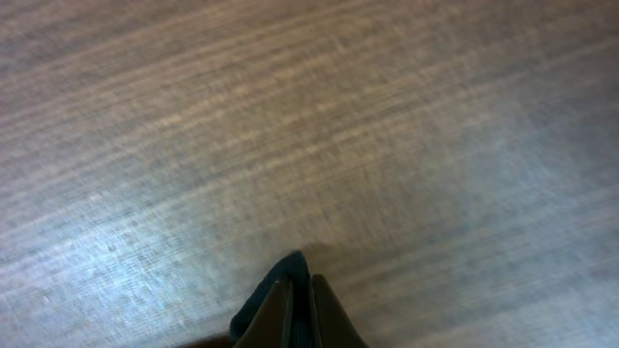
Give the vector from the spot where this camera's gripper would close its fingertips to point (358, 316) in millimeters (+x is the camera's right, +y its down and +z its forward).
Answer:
(17, 12, 6)

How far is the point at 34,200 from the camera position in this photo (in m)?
0.110

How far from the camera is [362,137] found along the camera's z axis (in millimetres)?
103

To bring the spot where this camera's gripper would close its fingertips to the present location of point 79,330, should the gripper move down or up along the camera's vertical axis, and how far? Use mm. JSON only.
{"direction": "down", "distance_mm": 19}

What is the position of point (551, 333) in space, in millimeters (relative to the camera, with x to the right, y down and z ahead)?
(76, 50, 97)

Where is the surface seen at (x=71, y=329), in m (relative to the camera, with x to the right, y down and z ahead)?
(-0.082, 0.054, 0.107)

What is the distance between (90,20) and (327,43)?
0.084 m

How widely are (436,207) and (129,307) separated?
0.108 meters

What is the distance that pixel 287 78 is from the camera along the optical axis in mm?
105

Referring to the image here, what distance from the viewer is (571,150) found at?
0.321 ft

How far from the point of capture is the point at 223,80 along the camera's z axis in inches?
4.18

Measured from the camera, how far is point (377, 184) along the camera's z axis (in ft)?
0.334

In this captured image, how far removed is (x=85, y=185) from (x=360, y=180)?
0.095 meters

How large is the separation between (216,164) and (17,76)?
79 mm

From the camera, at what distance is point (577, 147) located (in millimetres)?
98

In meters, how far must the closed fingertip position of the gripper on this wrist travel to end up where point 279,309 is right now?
0.028

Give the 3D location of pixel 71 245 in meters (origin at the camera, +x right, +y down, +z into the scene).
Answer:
(-0.082, 0.025, 0.108)

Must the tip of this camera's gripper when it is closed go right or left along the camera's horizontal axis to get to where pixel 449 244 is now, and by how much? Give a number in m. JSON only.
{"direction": "right", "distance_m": 0.046}

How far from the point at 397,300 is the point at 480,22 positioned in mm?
94

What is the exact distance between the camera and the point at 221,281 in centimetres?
10.4

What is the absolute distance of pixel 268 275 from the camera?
10.3 cm
